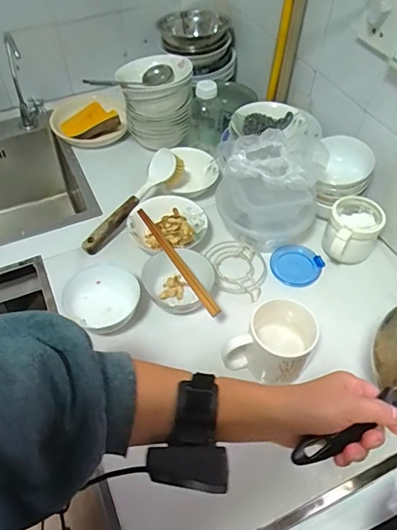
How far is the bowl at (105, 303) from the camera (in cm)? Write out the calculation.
Edges: (61, 299), (140, 299)
True size across the view ~ 12.2 cm
Size in the image = 140 - 61 = 79 px
Focal length ~ 440 px
Distance = focal length * true size / size in the image = 440 * 12.2 / 79 = 67.9 cm
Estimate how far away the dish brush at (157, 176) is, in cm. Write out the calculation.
Edges: (177, 155), (83, 250)
True size across the view ~ 24.3 cm
Size in the image = sqrt((177 - 83)**2 + (250 - 155)**2) = 134 px
Distance = focal length * true size / size in the image = 440 * 24.3 / 134 = 79.8 cm
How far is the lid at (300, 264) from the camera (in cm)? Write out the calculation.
Edges: (269, 265), (325, 265)
True size across the view ~ 9.5 cm
Size in the image = 325 - 269 = 56 px
Distance = focal length * true size / size in the image = 440 * 9.5 / 56 = 74.6 cm
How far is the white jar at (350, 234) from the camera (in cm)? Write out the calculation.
Edges: (354, 196), (354, 264)
True size across the view ~ 11.5 cm
Size in the image = 264 - 196 = 68 px
Distance = focal length * true size / size in the image = 440 * 11.5 / 68 = 74.4 cm
